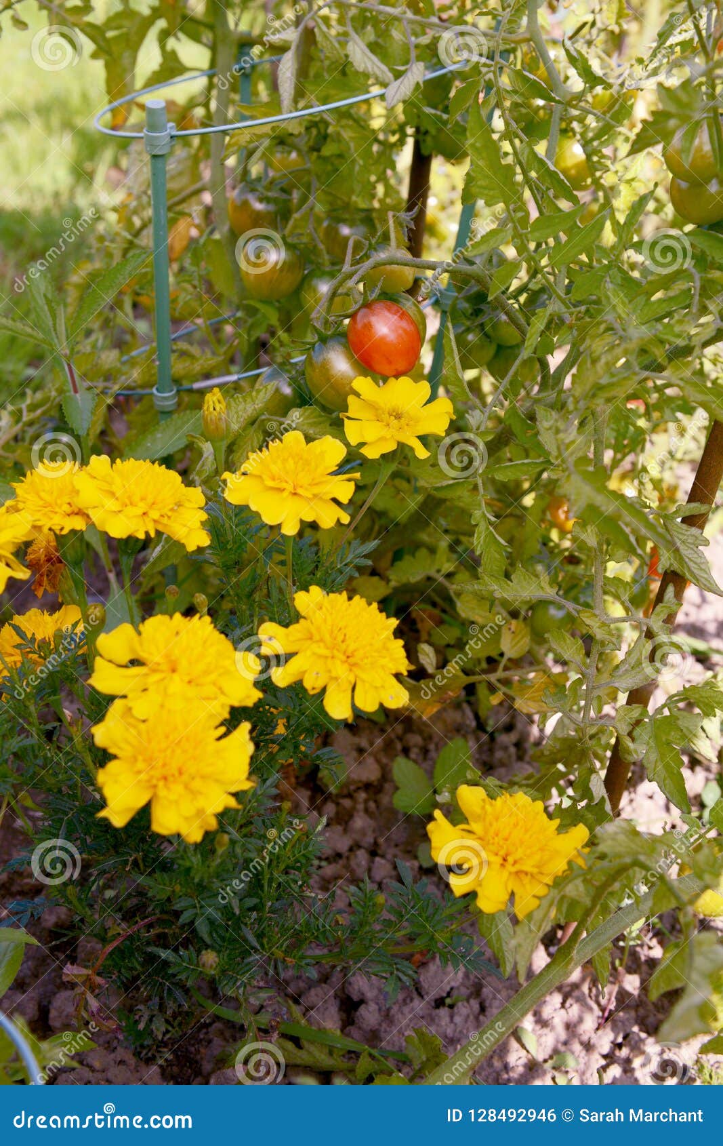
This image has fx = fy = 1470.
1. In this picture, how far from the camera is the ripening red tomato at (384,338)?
around 97.7 cm
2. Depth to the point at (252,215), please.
around 117.6 cm
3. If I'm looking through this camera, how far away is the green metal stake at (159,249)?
around 111.1 cm
